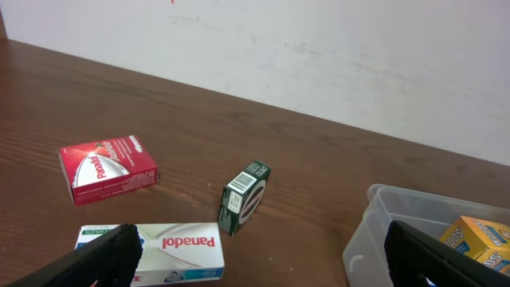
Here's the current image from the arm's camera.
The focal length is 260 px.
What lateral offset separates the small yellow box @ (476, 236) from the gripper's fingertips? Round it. Close to 9 inches right.
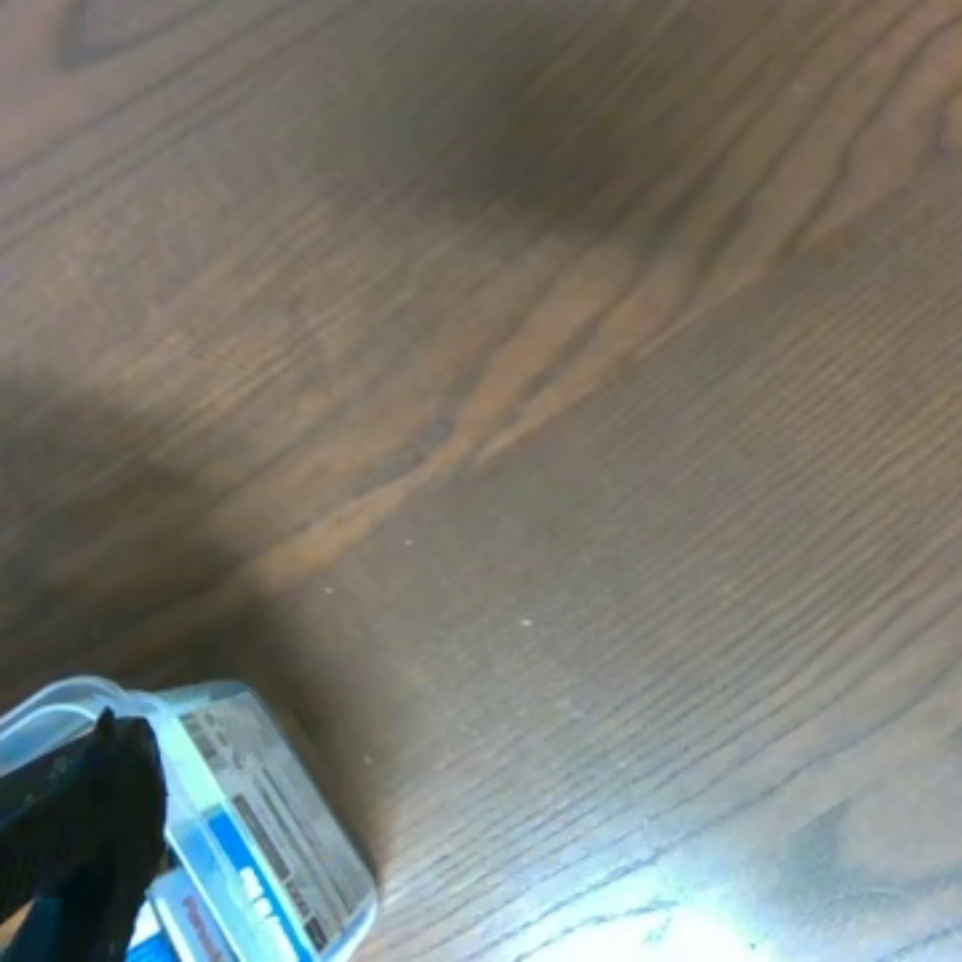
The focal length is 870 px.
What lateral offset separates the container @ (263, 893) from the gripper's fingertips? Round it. Close to 4 inches left.
